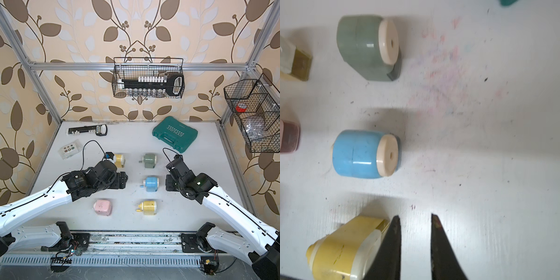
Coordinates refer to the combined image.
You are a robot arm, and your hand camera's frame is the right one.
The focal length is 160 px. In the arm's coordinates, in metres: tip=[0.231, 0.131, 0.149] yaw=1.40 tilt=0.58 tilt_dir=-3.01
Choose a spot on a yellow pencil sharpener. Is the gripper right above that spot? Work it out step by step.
Yellow pencil sharpener: pixel (345, 247)
Going straight down, the gripper lands at: (432, 183)
Error right in the picture ≈ -0.094 m
Error up in the picture ≈ -0.059 m
Picture right, in the arm's axes = (cos(yaw), sin(yaw)) = (cos(1.40), sin(1.40)) = (0.170, 0.985)
Picture up, in the arm's axes = (-sin(yaw), cos(yaw)) = (-0.985, 0.170)
Move = error right · picture right + error up · picture up = -0.094 · (0.170, 0.985) + (-0.059) · (-0.985, 0.170) = (0.042, -0.103) m
New position = tip + move = (0.231, 0.131) + (0.042, -0.103) = (0.273, 0.028) m
Distance to move = √(0.042² + (-0.103)²) = 0.111 m
Lined up (within 0.02 m)? 0.111 ≥ 0.02, so no
